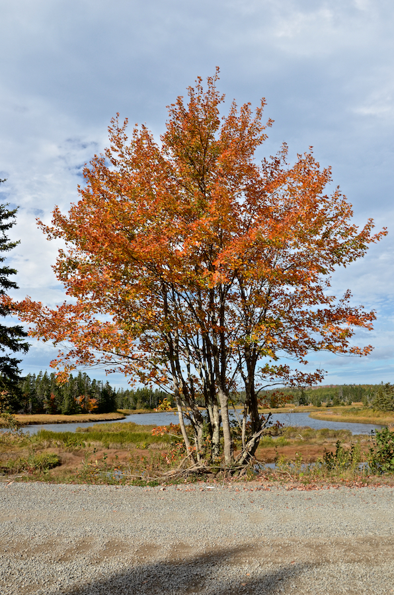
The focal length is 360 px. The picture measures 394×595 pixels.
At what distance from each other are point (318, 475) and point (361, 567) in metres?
5.16

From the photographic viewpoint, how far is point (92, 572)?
3977 millimetres

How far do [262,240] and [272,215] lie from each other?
1.80m

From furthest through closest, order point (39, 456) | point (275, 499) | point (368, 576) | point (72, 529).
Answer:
point (39, 456) > point (275, 499) > point (72, 529) > point (368, 576)

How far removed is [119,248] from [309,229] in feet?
14.2

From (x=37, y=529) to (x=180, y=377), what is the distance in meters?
5.18

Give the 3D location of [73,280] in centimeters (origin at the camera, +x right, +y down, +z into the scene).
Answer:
(-311, -43, 920)

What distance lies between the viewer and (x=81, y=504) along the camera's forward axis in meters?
6.63

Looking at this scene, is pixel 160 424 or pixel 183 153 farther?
pixel 160 424

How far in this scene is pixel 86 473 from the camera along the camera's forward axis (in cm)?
944

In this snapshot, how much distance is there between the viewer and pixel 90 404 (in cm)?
7794

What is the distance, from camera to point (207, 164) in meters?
10.4

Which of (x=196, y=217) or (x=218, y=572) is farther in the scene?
(x=196, y=217)

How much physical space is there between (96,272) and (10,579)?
20.6ft

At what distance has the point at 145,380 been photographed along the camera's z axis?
9586mm

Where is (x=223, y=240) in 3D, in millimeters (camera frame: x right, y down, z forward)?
(646, -1414, 9008)

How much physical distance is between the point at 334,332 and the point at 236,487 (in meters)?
4.02

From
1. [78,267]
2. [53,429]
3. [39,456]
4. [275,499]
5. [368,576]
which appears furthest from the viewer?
[53,429]

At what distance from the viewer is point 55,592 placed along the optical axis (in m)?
3.59

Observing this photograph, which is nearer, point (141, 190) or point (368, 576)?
point (368, 576)

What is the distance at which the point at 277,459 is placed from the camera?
10.6 metres

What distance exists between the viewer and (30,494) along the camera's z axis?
7547 millimetres

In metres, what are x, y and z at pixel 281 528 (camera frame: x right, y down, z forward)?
(1.23, 3.35, 5.27)
